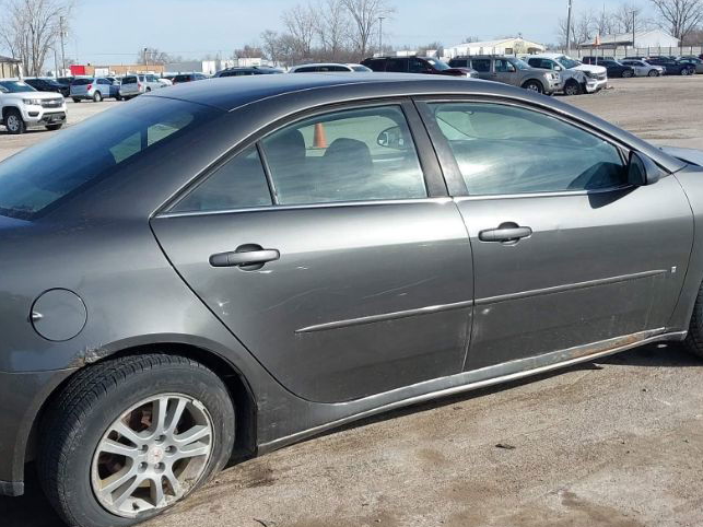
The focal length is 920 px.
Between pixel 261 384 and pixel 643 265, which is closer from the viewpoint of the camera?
pixel 261 384

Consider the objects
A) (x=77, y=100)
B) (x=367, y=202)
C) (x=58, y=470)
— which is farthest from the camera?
(x=77, y=100)

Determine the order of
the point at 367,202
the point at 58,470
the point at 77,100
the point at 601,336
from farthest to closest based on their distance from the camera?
the point at 77,100, the point at 601,336, the point at 367,202, the point at 58,470

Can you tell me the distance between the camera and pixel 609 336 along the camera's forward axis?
4.49m

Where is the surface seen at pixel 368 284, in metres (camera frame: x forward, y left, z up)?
(3.68, -0.07, -0.09)

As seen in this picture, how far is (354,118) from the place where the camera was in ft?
12.7

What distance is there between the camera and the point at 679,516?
3.47 metres

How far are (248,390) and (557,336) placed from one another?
155 centimetres

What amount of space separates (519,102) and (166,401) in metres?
2.17

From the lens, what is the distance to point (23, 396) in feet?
10.1

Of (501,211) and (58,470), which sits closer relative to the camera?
(58,470)

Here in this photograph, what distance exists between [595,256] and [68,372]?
2431 millimetres

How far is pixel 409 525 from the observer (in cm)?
342

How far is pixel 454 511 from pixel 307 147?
1554mm

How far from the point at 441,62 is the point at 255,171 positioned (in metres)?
34.9

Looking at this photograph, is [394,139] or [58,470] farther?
[394,139]

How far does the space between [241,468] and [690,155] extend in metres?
3.07

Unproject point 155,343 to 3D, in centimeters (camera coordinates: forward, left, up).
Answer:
(327, 70, -29)

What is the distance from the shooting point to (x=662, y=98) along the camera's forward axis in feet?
119

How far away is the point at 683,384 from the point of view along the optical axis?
479 cm

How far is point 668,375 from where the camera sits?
16.1 ft

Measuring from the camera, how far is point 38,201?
11.3ft

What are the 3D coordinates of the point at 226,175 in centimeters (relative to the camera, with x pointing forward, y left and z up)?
(352, 48, 34)
